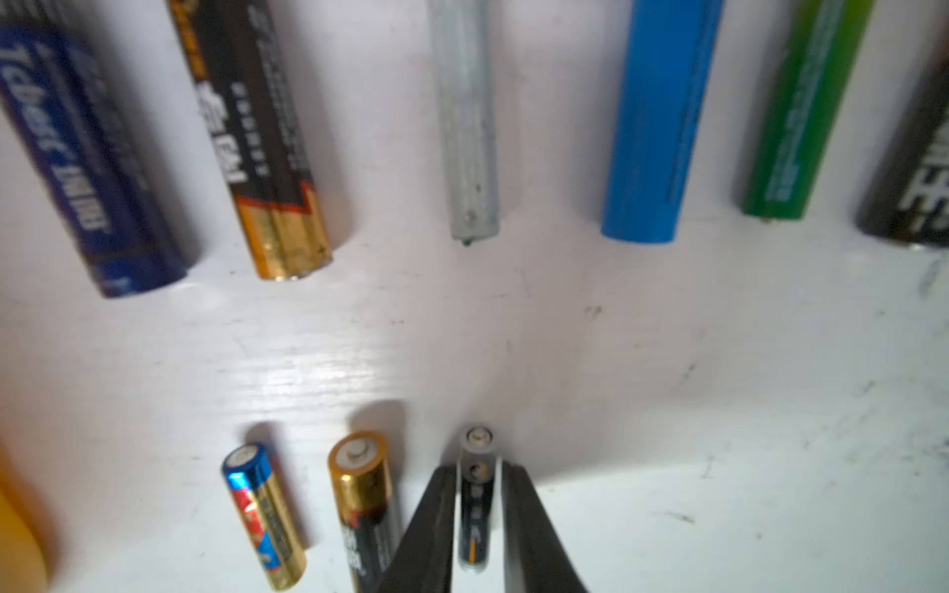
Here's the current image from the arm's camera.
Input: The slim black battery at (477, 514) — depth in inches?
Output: 3.4 in
